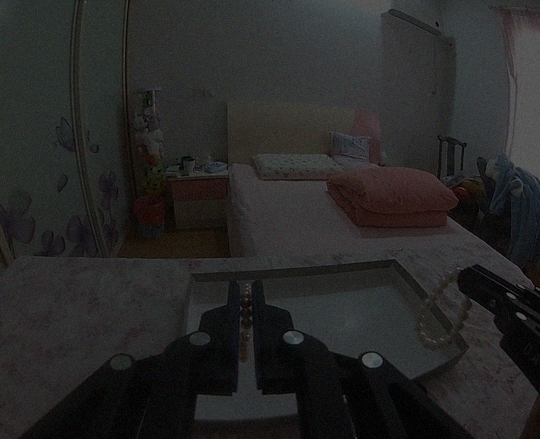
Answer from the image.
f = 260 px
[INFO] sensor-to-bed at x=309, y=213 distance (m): 1.4
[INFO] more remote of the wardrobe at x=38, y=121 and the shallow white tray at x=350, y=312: wardrobe
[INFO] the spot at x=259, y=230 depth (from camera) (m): 1.2
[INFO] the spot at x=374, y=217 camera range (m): 1.2
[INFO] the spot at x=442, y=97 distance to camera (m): 2.3
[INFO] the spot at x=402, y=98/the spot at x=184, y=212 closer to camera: spot at x=184, y=212
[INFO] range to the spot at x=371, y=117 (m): 2.2
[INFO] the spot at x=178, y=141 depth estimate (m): 2.0
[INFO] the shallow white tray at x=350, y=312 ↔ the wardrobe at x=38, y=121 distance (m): 1.3
